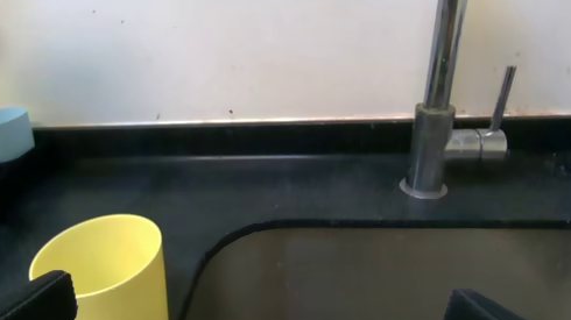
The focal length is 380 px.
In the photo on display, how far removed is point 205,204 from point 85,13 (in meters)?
0.276

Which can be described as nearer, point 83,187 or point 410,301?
point 410,301

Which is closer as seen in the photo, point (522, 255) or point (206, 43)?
point (522, 255)

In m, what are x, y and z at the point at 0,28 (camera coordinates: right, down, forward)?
(-0.360, -0.166, 0.457)

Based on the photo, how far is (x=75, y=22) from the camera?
1.485ft

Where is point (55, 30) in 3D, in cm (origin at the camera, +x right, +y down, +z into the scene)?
(-28.7, -16.2, 45.7)

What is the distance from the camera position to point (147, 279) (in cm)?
21.8

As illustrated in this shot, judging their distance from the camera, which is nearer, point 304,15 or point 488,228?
point 488,228

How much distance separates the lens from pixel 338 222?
1.259ft

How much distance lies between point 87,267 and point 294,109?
1.041 feet

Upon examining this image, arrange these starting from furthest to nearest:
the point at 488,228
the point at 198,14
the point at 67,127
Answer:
the point at 67,127 > the point at 198,14 > the point at 488,228

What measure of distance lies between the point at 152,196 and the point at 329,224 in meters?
0.207

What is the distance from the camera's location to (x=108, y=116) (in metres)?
0.507

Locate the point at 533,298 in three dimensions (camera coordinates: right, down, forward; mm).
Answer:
(256, 144, 410)

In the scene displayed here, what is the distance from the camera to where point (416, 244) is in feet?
1.280

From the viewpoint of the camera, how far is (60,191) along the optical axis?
451 millimetres

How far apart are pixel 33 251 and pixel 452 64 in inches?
17.24

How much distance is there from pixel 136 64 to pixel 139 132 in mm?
89

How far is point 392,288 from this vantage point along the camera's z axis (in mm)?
413

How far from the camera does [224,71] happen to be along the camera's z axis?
1.566 ft

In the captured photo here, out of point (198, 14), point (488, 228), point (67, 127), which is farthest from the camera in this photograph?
point (67, 127)

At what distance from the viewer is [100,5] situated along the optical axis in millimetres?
444

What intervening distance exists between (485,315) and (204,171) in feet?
1.392
